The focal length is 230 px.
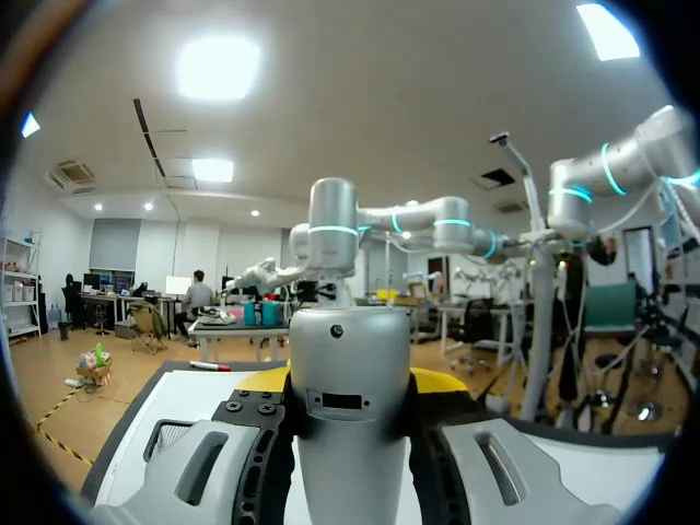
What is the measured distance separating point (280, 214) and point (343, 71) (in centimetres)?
349.1

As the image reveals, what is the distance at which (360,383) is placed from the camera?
0.072 metres

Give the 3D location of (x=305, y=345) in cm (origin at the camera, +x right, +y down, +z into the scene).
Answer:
(-1.8, 2.6, 7.7)

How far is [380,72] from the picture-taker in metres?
1.324

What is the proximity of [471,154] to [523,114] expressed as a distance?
37.48 inches

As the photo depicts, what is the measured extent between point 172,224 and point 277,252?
262.7 centimetres

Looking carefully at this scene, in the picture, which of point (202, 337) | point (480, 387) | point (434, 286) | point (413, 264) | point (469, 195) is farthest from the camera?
point (413, 264)

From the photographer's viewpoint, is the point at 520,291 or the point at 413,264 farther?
the point at 413,264

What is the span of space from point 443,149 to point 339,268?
2.601 m

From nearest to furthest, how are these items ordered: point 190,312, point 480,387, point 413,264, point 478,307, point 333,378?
1. point 333,378
2. point 480,387
3. point 478,307
4. point 190,312
5. point 413,264

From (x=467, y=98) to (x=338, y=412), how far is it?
7.606ft

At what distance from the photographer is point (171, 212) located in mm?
3572

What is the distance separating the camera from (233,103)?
1.512 metres

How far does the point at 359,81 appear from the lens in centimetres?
143.6

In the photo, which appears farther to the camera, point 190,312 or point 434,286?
point 434,286

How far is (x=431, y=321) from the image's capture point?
463.5 cm

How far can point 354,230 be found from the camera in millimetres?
460

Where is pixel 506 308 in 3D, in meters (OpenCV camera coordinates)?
(1.893, 0.480, 2.437)

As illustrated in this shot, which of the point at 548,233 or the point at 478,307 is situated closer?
the point at 548,233

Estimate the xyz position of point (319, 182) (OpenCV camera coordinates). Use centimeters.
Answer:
(-7.4, -18.4, 45.3)

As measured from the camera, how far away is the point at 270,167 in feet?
9.236

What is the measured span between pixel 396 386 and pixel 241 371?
66.9 cm

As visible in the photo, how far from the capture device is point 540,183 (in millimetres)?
2552
